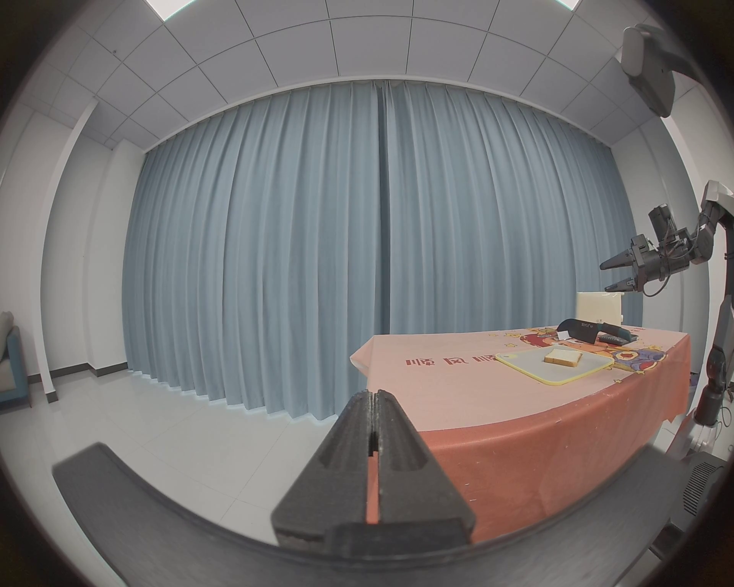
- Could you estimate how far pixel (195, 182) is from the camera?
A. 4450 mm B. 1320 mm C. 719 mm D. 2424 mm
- B. 1320 mm
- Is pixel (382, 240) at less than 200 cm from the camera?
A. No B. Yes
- B. Yes
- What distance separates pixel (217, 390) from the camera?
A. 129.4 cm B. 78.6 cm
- A. 129.4 cm
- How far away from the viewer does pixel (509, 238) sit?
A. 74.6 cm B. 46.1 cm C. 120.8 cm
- C. 120.8 cm
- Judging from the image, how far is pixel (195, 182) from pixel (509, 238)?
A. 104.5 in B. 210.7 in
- A. 104.5 in
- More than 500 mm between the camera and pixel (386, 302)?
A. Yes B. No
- A. Yes
